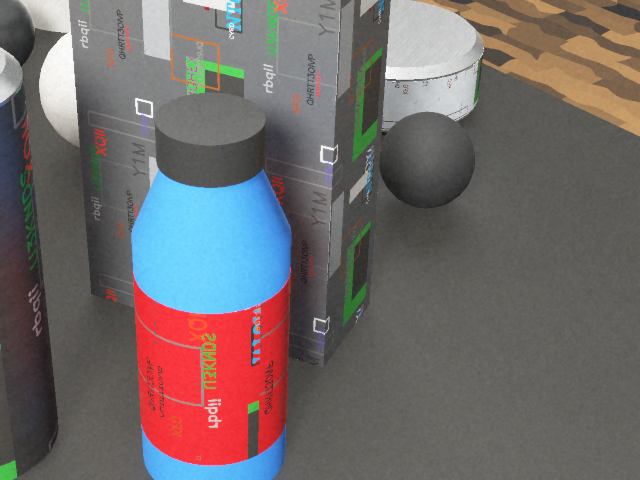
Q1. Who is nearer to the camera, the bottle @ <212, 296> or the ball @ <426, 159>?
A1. bottle

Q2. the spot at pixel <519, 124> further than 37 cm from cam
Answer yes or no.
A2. Yes

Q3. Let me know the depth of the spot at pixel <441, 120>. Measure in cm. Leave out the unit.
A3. 53

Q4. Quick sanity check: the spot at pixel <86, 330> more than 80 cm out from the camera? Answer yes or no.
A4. No

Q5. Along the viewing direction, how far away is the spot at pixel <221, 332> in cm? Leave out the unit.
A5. 36

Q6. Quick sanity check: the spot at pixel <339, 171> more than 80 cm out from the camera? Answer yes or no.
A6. No

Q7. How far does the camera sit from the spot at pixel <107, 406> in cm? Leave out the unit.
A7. 43

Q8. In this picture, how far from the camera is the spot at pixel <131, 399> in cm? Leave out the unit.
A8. 44

